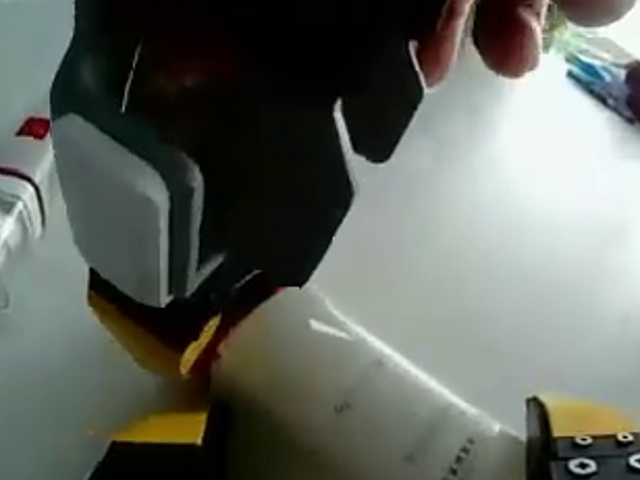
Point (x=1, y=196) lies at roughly 12.7 cm from the camera.
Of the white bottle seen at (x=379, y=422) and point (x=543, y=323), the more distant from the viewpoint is point (x=543, y=323).
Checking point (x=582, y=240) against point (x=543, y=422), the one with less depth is point (x=543, y=422).
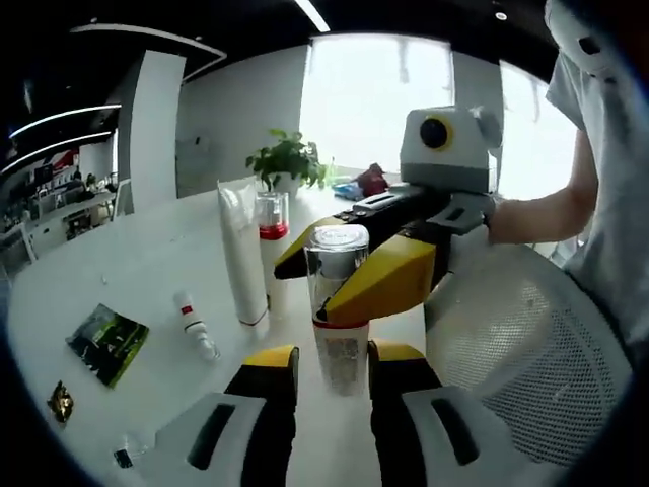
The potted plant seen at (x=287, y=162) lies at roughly 93.3 cm from the camera.
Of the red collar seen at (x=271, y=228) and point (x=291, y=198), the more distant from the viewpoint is point (x=291, y=198).
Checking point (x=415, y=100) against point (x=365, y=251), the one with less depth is point (x=365, y=251).
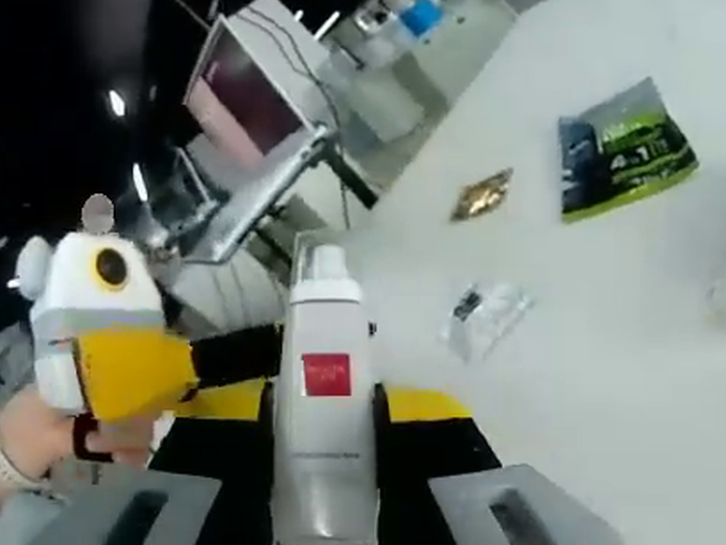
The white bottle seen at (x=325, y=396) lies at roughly 10.4 cm from the camera.
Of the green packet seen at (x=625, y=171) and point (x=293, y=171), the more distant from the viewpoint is point (x=293, y=171).
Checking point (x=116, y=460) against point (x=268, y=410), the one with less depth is point (x=268, y=410).
